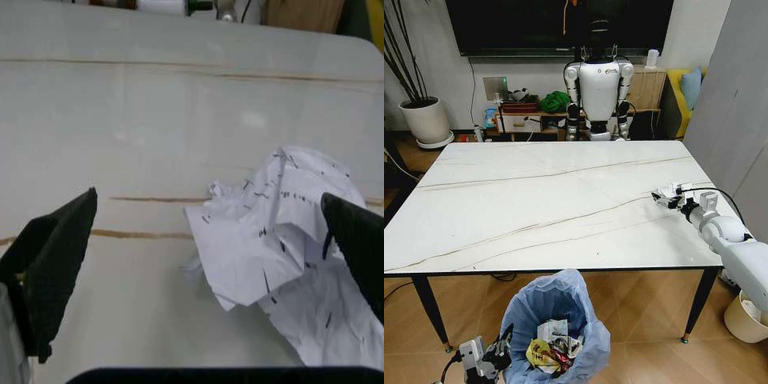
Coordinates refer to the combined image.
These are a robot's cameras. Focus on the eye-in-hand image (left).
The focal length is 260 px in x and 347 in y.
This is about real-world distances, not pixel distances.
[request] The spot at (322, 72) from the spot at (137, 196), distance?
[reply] About 31.5 cm.
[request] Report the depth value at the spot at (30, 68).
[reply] I'd say 32.6 cm.
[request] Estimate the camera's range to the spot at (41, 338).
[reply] 7.3 cm from the camera.
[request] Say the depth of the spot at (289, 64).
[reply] Depth: 38.6 cm.
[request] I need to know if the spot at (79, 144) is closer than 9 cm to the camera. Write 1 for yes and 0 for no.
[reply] 0
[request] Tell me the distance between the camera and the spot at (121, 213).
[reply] Close to 18.3 cm.
